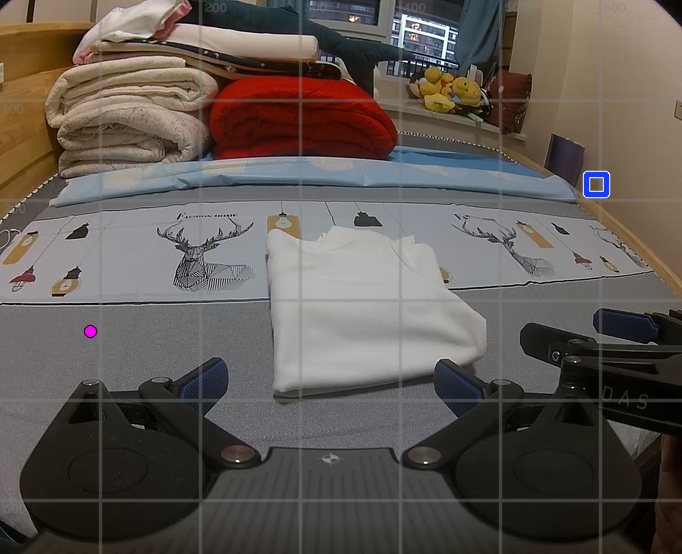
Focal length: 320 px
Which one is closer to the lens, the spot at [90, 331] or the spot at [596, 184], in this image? spot at [90, 331]
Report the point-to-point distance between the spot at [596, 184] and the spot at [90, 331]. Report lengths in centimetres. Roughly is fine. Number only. 200
